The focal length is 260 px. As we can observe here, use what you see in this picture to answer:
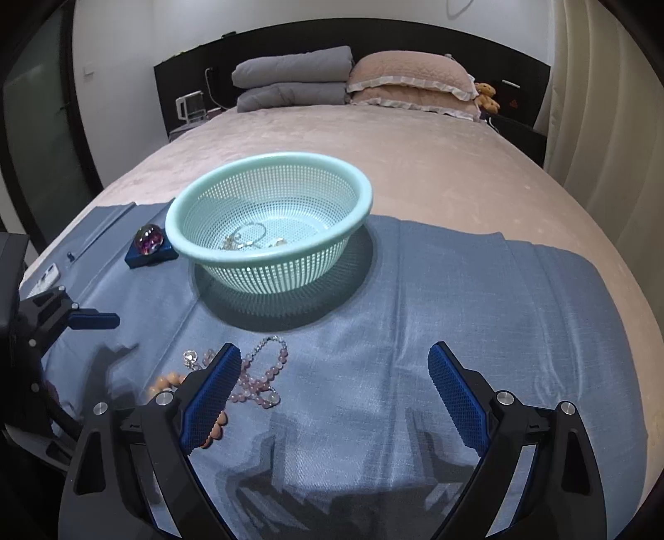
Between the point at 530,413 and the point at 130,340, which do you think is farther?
the point at 130,340

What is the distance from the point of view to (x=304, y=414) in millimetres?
164

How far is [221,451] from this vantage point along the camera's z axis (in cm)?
13.9

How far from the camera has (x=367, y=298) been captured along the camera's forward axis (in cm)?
23.4

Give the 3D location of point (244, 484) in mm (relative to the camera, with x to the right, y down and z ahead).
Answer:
(-59, 140, 123)

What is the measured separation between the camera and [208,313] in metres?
0.226

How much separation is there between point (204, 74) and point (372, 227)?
1969mm

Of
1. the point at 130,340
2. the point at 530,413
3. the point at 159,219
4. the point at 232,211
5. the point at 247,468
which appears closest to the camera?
the point at 530,413

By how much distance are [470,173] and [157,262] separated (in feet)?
1.882

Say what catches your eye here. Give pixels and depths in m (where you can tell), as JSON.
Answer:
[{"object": "iridescent ball", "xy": [150, 239], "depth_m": 0.259}, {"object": "pink bed", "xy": [374, 137], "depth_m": 0.586}, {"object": "pink bead necklace", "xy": [266, 374]}, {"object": "small silver pendant", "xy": [191, 357], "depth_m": 0.194}, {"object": "orange bead bracelet", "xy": [166, 380]}, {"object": "mint mesh basket", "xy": [274, 200]}]

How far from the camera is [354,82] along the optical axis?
0.998 m

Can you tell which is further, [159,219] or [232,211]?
[159,219]

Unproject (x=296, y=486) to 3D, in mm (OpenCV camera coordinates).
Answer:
(-23, 137, 124)

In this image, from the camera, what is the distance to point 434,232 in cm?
29.2

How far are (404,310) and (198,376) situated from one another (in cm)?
18.1

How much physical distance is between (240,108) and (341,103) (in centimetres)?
52.9

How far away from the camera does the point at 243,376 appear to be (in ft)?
0.608

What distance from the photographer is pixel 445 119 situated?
0.881m
